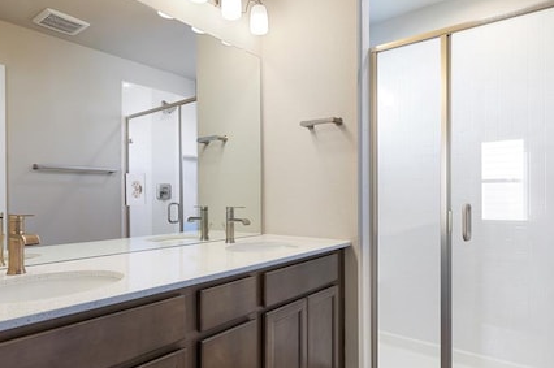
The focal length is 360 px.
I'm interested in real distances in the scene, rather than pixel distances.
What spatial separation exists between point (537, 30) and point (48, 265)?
2.72 m

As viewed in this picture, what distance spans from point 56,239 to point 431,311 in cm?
220

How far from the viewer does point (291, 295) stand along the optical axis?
1.47 meters

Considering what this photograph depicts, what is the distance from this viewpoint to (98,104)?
1.50 meters

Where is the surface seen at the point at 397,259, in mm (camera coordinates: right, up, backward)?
(830, -524, -2440)

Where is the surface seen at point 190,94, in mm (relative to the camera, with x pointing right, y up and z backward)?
(-432, 446, -1853)

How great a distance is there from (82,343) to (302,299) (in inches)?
35.5

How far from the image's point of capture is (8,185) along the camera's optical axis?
125 cm

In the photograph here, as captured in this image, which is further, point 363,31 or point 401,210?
point 401,210

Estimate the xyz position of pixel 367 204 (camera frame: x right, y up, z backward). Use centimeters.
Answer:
(48, -11, -190)

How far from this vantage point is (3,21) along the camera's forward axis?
4.19ft

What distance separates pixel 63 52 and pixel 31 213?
620mm

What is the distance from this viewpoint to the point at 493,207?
2.22m

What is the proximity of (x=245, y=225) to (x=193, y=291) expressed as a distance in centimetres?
105

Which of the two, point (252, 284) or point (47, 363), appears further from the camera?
point (252, 284)

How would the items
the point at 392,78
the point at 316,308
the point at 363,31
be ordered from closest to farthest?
the point at 316,308 < the point at 363,31 < the point at 392,78

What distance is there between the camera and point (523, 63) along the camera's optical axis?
7.08 feet

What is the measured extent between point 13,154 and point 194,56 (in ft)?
3.11

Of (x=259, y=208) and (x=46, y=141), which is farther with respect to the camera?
(x=259, y=208)

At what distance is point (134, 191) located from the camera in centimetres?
160

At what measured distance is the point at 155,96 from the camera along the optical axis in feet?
5.62

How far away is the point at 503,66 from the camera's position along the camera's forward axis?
7.25 ft

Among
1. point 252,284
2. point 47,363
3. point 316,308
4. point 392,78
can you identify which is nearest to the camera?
point 47,363
